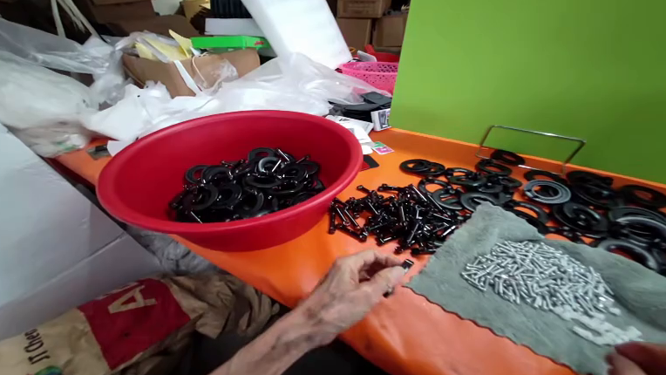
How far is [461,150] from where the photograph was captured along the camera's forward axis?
594mm

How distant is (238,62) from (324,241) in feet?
2.262

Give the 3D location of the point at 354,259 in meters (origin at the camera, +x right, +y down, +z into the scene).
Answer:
(0.020, 0.091, 0.284)

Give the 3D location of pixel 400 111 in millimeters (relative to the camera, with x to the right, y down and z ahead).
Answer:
(155, -232, 614)

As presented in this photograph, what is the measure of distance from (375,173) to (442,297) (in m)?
0.275

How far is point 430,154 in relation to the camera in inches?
22.92

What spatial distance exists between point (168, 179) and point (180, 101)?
0.351 metres

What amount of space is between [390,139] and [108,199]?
542 millimetres

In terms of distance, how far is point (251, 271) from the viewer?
14.64 inches

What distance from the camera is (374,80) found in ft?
2.611

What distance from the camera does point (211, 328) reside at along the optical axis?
0.676m

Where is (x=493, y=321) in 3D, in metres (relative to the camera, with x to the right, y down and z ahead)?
(0.166, 0.182, 0.325)

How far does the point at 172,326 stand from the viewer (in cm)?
60.5

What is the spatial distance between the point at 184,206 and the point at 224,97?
396 millimetres

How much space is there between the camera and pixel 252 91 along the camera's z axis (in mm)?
631

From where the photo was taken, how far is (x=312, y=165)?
49.7cm

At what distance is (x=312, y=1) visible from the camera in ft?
2.309

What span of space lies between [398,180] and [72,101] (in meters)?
0.696
